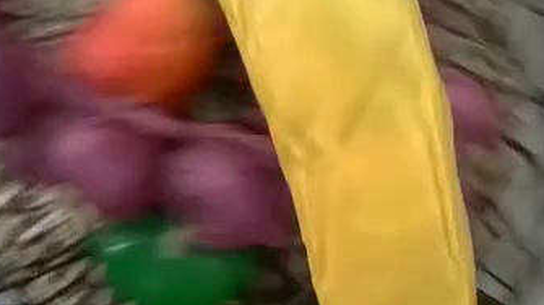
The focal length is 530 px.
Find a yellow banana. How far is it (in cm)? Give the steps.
Location: (367, 164)
Edges: (298, 218), (458, 184)
Span in pixels = sqrt((458 - 298)**2 + (218 - 184)**2) = 164 px
Actual span ~ 2.7 cm
Distance = focal length * actual span / span in pixels = 530 * 2.7 / 164 = 8.7 cm
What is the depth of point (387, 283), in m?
0.083
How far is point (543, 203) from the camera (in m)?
0.335
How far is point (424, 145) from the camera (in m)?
0.082
